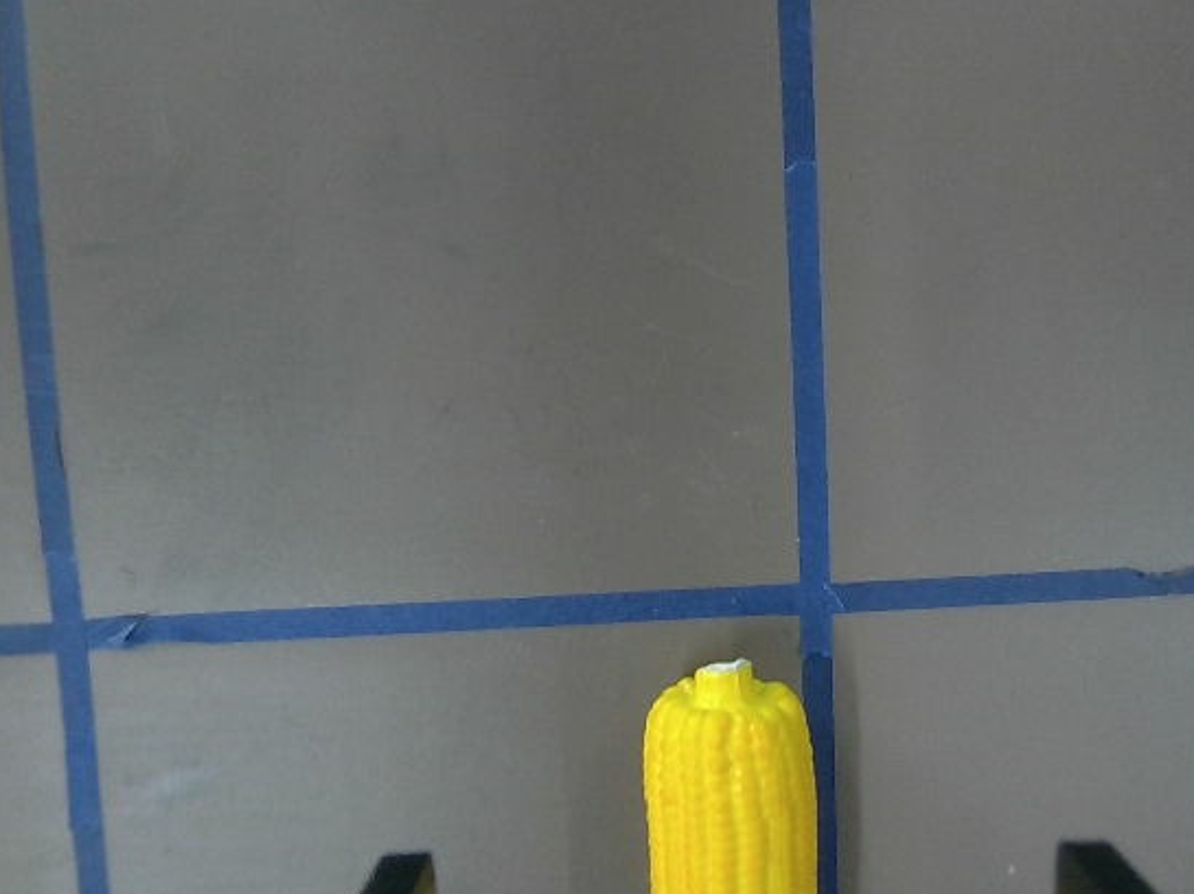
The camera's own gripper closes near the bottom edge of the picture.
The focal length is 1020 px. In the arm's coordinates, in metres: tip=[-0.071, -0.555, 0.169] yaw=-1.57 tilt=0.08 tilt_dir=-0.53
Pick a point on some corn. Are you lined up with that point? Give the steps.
Corn: pixel (730, 776)
Spot straight below the gripper: (690, 680)
Gap right in the picture ≈ 0.009 m
Gap up in the picture ≈ -0.022 m
Picture right, in the arm's axes = (cos(yaw), sin(yaw)) = (cos(-1.57), sin(-1.57)) = (0.001, -1.000)
Picture up, in the arm's axes = (-sin(yaw), cos(yaw)) = (1.000, 0.001)
Move = gap right · picture right + gap up · picture up = 0.009 · (0.001, -1.000) + (-0.022) · (1.000, 0.001) = (-0.022, -0.009) m
New position = tip + move = (-0.071, -0.555) + (-0.022, -0.009) = (-0.093, -0.564) m
Length of the move = √((-0.022)² + (-0.009)²) = 0.024 m
Lined up (within 0.02 m)? 0.024 ≥ 0.02, so no
